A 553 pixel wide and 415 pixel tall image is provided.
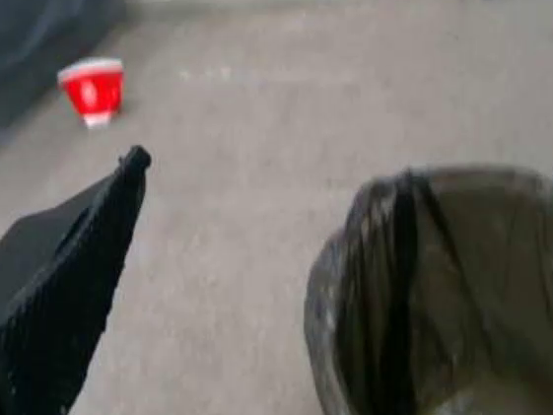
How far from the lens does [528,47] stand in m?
1.08

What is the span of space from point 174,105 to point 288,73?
28.3 cm

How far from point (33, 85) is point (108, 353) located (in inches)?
31.87

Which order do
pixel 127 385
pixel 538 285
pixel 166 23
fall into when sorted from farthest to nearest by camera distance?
pixel 166 23 > pixel 127 385 > pixel 538 285

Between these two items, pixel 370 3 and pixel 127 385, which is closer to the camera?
pixel 127 385

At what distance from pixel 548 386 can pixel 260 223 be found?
51.0 cm

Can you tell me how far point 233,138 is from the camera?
1042 mm

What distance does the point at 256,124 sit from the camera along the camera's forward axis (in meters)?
1.06

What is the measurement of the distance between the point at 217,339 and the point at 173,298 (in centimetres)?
10.7

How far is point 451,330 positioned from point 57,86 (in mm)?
1229

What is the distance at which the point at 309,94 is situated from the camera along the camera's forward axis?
1110 mm

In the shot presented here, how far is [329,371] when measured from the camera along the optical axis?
1.042ft

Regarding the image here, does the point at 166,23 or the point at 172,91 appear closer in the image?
the point at 172,91

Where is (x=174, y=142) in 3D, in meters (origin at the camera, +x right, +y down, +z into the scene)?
(-0.219, -0.108, 1.068)

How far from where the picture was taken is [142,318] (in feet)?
2.43

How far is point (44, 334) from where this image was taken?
8.0 centimetres

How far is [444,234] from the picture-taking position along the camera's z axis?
43.0 cm

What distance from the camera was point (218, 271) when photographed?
2.571 ft

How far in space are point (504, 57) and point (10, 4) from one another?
117.7cm

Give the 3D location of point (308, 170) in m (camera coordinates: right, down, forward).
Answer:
(0.063, -0.055, 0.924)

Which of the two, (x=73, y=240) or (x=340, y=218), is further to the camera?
(x=340, y=218)

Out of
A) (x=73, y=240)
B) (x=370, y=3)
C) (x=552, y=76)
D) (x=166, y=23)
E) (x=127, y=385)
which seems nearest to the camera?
(x=73, y=240)

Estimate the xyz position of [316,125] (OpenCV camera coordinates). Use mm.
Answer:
(88, -131, 1016)
